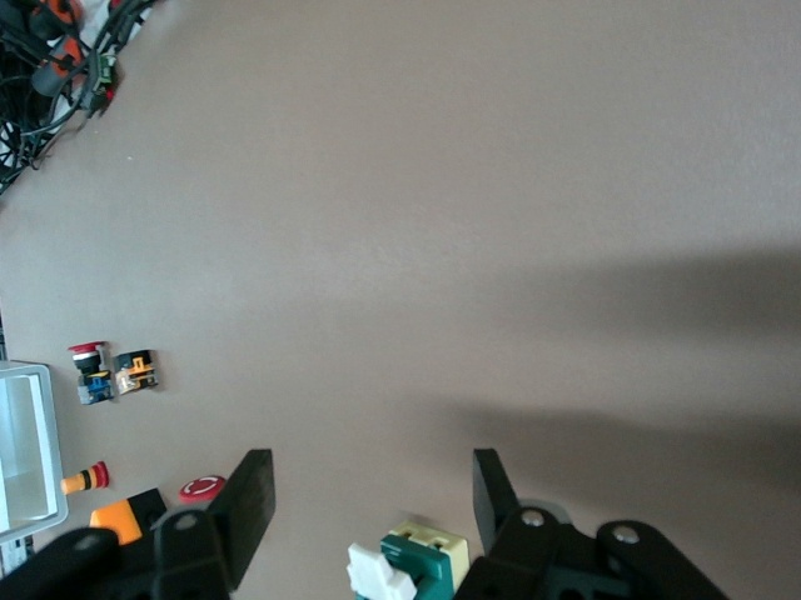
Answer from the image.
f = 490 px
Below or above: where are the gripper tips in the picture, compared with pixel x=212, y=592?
above
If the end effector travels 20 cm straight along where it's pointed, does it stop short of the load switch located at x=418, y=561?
no
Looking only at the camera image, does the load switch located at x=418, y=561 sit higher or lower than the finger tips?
lower
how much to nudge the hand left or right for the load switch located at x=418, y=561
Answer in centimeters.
right: 1.9 cm
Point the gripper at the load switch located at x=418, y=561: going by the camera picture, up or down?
down
